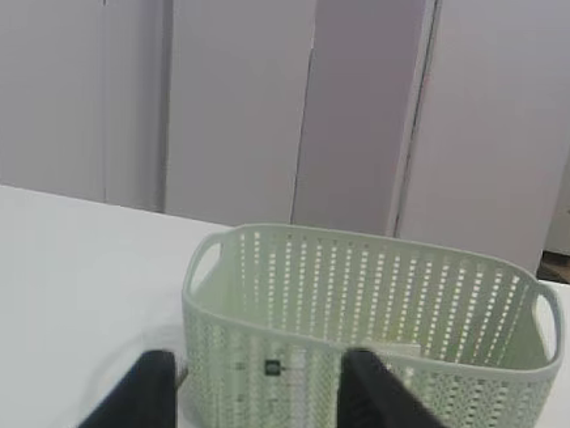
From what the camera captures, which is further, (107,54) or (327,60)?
(327,60)

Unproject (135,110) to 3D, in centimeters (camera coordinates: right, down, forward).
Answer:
(-37.4, -25.8, 159.2)

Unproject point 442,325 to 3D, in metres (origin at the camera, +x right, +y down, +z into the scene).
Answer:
(0.112, 0.080, 0.467)

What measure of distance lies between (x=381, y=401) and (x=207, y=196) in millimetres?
1758

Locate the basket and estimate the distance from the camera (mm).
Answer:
(369, 338), 483 mm

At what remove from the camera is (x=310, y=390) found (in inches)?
13.18

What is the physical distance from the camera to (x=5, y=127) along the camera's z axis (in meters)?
1.106

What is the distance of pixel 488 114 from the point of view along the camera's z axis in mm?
1566

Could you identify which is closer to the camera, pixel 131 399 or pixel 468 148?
pixel 131 399

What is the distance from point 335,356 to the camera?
12.59 inches

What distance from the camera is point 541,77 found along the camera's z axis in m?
1.537

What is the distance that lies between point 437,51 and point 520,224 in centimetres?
50.0

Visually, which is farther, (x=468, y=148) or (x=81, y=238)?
(x=468, y=148)

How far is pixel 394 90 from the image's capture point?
5.215 feet

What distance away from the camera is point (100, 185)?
1.489m

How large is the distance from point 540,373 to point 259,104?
4.872ft

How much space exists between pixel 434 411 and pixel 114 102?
129.3 cm

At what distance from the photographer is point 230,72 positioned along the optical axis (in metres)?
1.707
